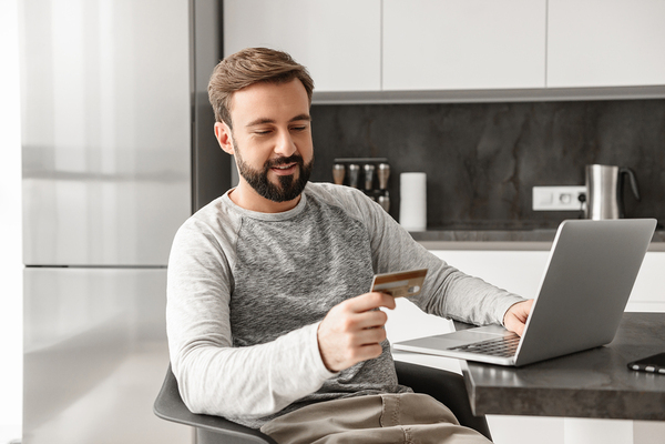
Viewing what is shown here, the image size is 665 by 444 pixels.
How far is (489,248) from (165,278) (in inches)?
49.5

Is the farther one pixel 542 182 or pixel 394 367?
pixel 542 182

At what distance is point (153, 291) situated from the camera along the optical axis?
2383 mm

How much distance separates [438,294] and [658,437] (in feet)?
3.90

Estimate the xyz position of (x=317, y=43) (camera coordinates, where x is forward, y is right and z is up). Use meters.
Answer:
(2.64, -0.06, 0.75)

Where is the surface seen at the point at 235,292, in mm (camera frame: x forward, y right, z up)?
(1169, -182, -132)

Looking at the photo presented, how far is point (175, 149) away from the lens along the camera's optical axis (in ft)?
7.77

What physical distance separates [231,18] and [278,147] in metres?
1.65

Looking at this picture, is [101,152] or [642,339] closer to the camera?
[642,339]

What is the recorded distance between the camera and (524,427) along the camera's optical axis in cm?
237

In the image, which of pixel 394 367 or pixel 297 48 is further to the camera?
pixel 297 48

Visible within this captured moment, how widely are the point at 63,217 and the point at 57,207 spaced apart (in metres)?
0.05

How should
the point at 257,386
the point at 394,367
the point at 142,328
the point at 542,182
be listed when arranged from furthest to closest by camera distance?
1. the point at 542,182
2. the point at 142,328
3. the point at 394,367
4. the point at 257,386

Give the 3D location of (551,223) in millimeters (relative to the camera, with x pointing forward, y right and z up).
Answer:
(3004, 1054, -8)

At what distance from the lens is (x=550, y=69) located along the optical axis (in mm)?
2580

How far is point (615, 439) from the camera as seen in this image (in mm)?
1222

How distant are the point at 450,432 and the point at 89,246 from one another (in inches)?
69.4

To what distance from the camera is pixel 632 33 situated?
2521mm

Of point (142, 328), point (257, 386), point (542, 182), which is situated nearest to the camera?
point (257, 386)

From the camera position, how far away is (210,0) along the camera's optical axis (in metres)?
2.57

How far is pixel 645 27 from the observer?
8.25 feet

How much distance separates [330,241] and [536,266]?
4.43 feet

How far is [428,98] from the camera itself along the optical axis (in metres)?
2.85
